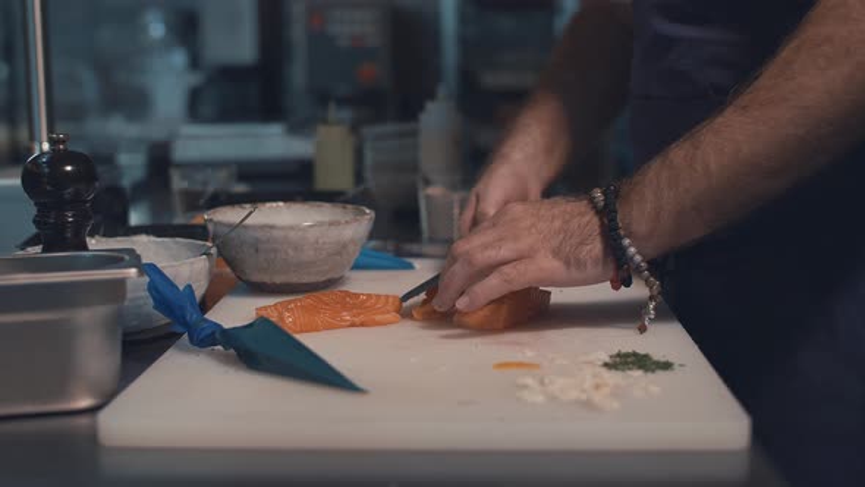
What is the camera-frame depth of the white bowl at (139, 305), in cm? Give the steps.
Edges: (89, 247), (211, 247)
Actual span across the line of sight: about 12.8 cm
Span in the image = 211 - 89 = 122 px
Focal length: about 1060 px
Distance = focal length * actual span / span in the image = 1060 * 12.8 / 122 = 111.2 cm
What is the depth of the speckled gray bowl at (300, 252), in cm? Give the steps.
Edges: (205, 218), (375, 218)
Actual span across the line of sight: about 20.1 cm
Span in the image = 375 - 205 = 170 px
Distance = focal length * actual span / span in the image = 1060 * 20.1 / 170 = 125.3 cm
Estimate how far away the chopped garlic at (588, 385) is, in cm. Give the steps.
Edges: (519, 377), (661, 392)
Actual span across the line of sight: about 11.7 cm
Span in the image = sqrt((661 - 519)^2 + (392 - 377)^2) = 143 px
Distance = focal length * actual span / span in the image = 1060 * 11.7 / 143 = 86.7 cm
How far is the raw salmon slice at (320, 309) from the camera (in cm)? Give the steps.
Edges: (256, 316), (400, 301)
Actual span across the line of sight: about 15.3 cm
Span in the image = sqrt((400 - 256)^2 + (316 - 301)^2) = 145 px
Distance = focal length * actual span / span in the image = 1060 * 15.3 / 145 = 111.8 cm
